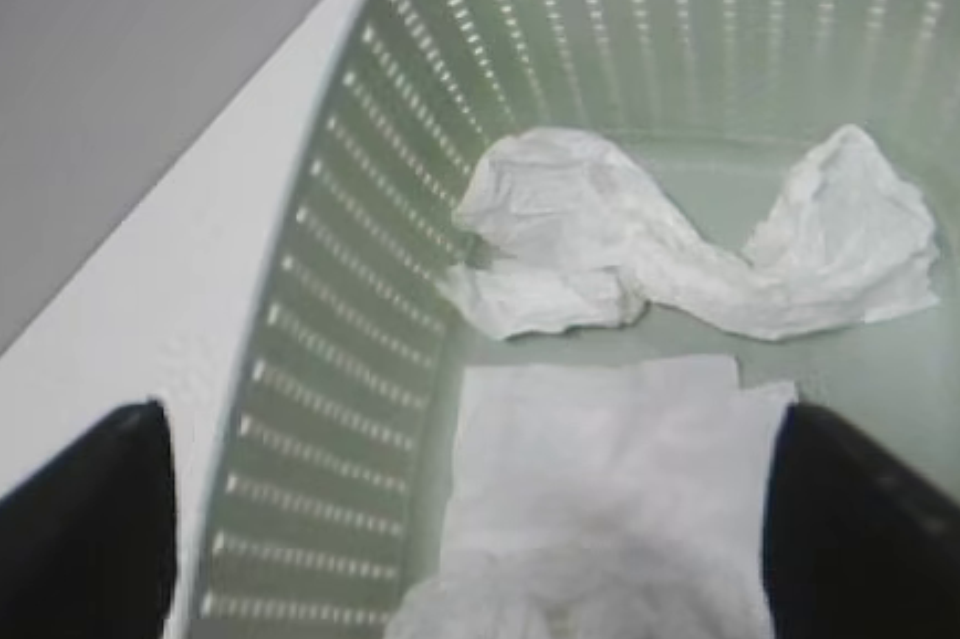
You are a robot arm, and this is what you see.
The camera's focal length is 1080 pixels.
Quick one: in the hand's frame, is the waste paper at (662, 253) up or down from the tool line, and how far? 4.3 centimetres down.
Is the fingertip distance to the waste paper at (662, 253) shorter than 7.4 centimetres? No.
